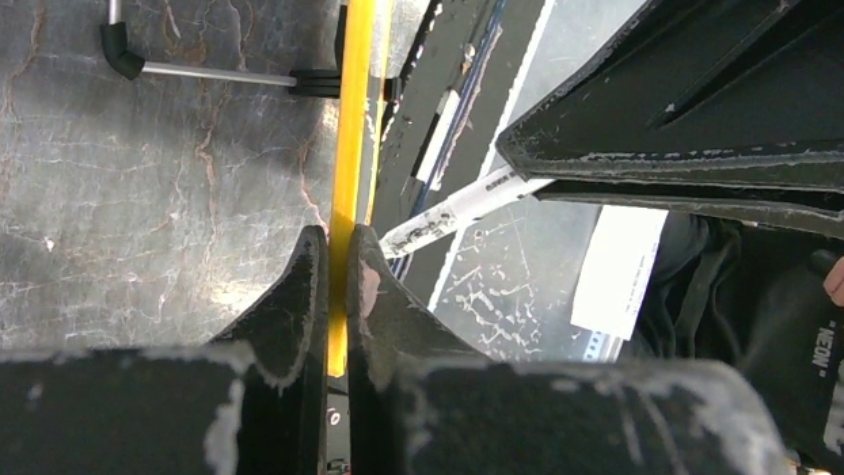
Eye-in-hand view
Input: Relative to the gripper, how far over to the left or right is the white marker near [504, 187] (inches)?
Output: right: 1.7in
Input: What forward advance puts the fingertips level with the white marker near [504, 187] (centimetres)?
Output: 1.3cm
